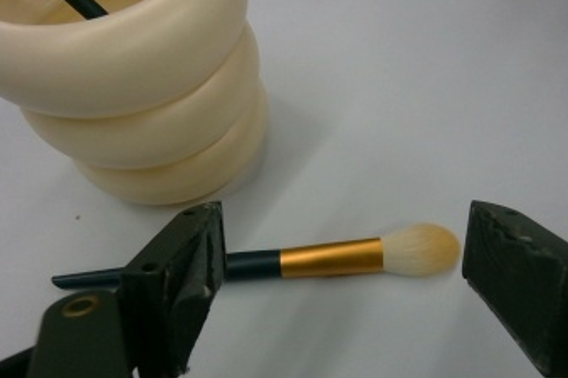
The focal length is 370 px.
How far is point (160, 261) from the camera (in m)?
0.070
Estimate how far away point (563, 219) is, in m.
0.177
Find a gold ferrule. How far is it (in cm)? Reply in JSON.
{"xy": [345, 257], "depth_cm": 16.0}
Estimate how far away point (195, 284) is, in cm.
7.8
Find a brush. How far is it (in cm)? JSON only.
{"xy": [415, 252], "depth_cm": 15.4}
